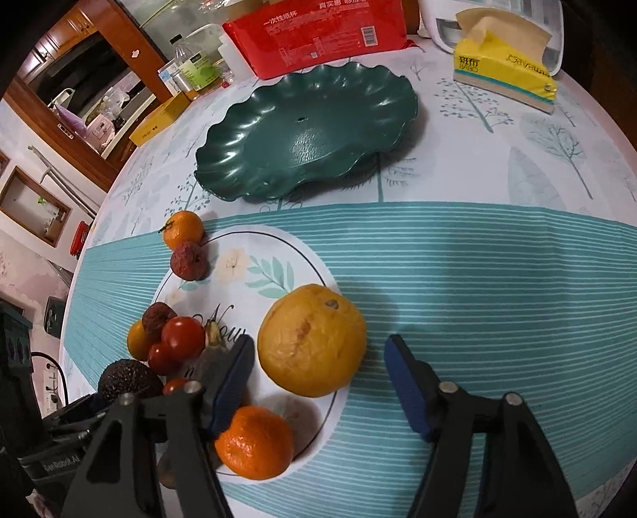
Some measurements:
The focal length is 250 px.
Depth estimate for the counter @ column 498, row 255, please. approx. 4.8in
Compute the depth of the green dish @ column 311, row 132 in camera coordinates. approx. 8.2in
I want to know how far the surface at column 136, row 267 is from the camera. approx. 9.3in
